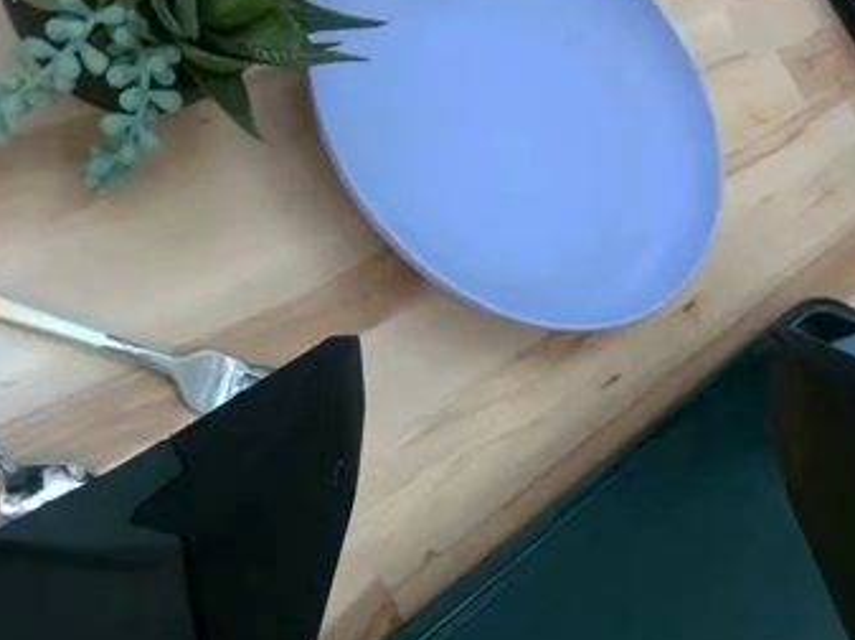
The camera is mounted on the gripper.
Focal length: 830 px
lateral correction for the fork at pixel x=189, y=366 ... left
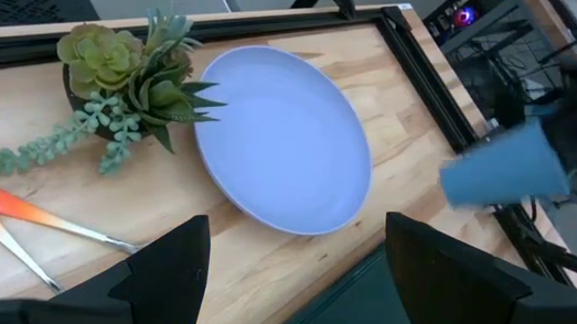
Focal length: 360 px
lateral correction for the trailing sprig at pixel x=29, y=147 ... left
